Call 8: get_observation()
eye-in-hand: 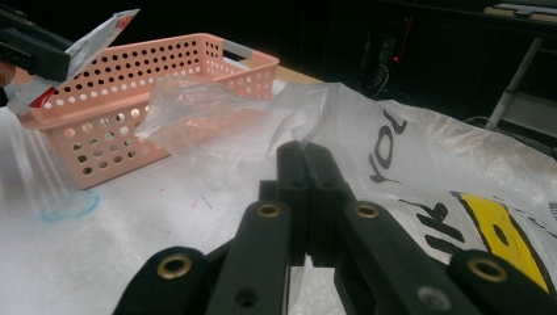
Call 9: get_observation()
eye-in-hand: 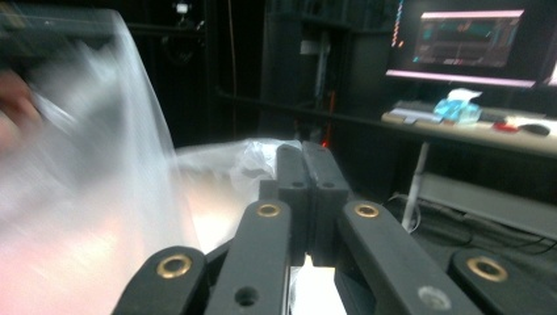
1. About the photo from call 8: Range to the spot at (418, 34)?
about 167 centimeters
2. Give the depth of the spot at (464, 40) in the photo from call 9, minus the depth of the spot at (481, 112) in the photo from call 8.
-19 centimeters
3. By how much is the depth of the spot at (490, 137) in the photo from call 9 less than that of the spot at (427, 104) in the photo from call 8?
79 centimeters
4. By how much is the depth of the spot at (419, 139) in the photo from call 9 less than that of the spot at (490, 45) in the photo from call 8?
40 centimeters
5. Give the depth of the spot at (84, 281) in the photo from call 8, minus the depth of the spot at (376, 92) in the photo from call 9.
-161 centimeters
